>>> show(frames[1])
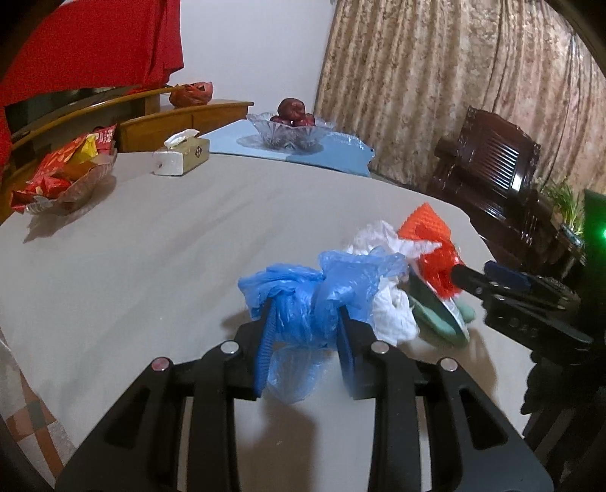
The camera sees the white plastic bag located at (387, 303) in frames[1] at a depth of 175 millimeters.
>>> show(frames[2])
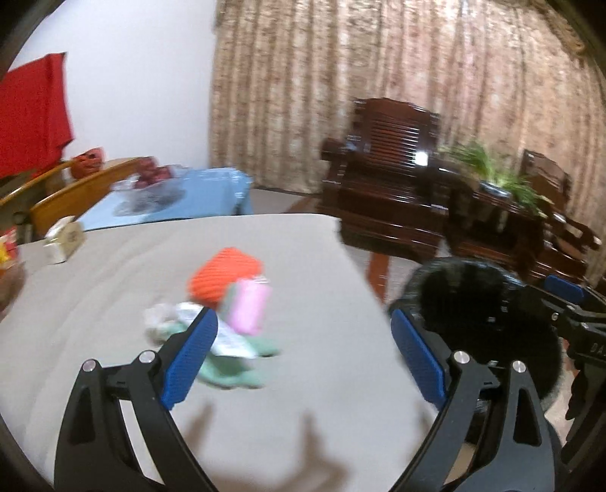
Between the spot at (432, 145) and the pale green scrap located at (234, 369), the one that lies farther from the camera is the spot at (432, 145).
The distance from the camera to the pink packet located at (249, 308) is 266 millimeters.
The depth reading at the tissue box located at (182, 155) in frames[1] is 394 millimeters.
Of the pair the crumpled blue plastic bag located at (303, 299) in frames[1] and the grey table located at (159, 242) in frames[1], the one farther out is the grey table.
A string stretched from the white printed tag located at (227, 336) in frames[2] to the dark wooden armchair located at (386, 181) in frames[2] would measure 1642 millimeters.
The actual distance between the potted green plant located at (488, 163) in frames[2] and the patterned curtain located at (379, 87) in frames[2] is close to 1060 millimeters.
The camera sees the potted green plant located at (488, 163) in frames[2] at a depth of 1173 millimeters.
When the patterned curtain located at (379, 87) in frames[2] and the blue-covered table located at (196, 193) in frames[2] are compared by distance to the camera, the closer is the blue-covered table.
